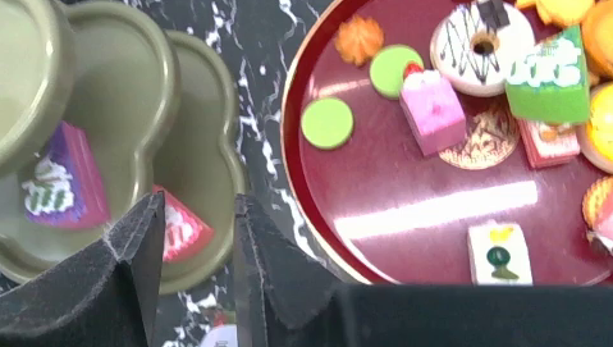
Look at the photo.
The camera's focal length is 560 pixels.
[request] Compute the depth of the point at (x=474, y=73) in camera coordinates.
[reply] 40.8 centimetres
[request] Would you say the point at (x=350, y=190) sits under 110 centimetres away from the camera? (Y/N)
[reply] Y
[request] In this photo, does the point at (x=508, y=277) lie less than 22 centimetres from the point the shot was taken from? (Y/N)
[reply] N
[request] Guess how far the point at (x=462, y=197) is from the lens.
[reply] 45.5 centimetres
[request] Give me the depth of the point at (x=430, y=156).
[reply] 46.5 centimetres
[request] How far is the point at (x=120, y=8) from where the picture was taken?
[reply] 39.1 centimetres
